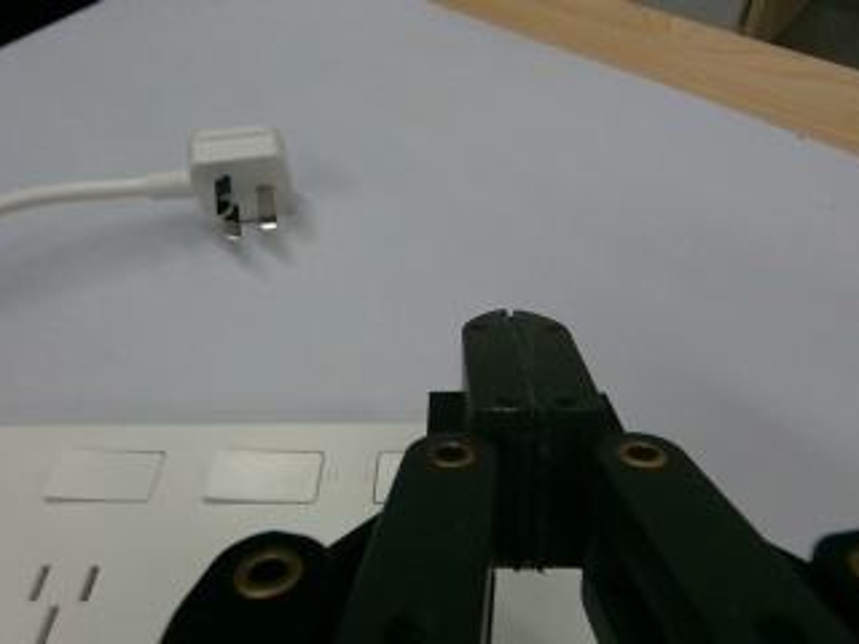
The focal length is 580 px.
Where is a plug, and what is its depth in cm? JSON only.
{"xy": [240, 165], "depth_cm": 21.4}
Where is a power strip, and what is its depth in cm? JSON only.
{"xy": [63, 524], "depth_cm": 14.5}
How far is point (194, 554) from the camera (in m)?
0.138
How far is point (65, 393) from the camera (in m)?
0.198
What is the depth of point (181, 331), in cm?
21.0
